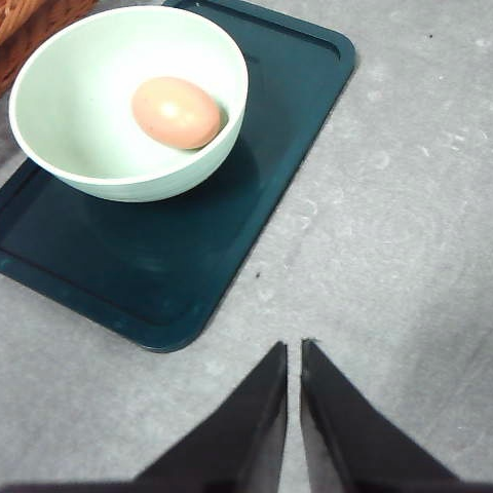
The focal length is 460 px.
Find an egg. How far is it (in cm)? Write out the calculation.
Position in the image: (174, 110)
Edge pixels: (165, 144), (186, 81)
Size in pixels = √((186 - 165)² + (144 - 81)²) = 66 px
True size ≈ 4.1 cm
Depth = focal length × true size / size in pixels = 460 × 4.1 / 66 = 28.6 cm
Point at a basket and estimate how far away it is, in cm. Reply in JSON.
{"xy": [0, 31], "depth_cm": 28.2}
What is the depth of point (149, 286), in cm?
27.5
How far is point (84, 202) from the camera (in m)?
0.300
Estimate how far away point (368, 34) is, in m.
0.368
